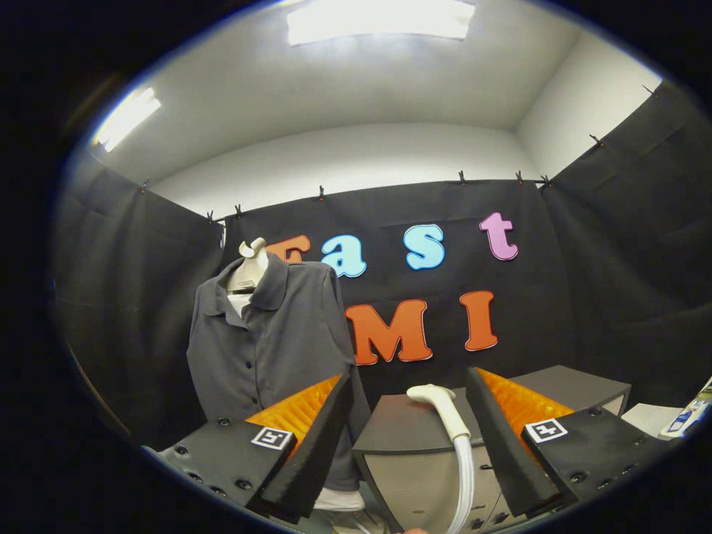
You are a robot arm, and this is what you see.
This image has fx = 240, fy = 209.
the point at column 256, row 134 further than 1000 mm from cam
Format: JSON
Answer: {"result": true}
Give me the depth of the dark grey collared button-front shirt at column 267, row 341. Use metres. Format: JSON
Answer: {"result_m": 0.494}
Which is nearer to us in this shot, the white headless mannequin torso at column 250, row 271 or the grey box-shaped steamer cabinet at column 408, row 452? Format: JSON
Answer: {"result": "grey box-shaped steamer cabinet"}
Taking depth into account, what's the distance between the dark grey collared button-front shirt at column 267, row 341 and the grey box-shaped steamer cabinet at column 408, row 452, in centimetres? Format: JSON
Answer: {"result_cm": 38.4}
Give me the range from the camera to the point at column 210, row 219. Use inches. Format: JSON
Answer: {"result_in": 57.8}
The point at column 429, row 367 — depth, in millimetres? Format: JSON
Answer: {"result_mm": 1016}
